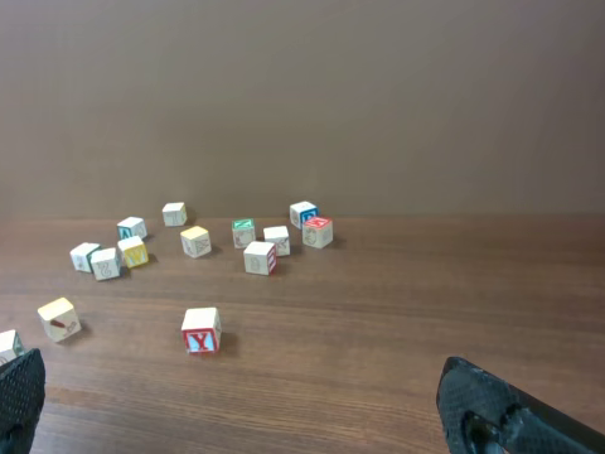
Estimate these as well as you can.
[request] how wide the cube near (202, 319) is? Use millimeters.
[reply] ~36 millimeters
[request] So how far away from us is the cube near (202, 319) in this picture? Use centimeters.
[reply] ~38.4 centimeters
